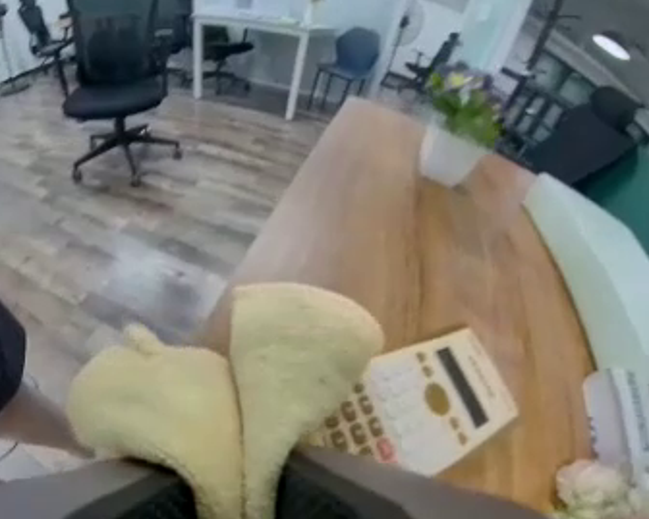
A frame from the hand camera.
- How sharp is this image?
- The image is rather soft and blurry, with little fine detail.
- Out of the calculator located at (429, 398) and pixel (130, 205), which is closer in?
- the calculator located at (429, 398)
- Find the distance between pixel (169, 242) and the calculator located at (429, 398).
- 1189 mm
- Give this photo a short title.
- Calculator on an Office Desk
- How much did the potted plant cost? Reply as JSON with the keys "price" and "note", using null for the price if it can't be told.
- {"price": null, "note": "The photo doesn't show what the plant cost."}
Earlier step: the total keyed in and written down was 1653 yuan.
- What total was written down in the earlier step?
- The total written down was 1653 yuan.
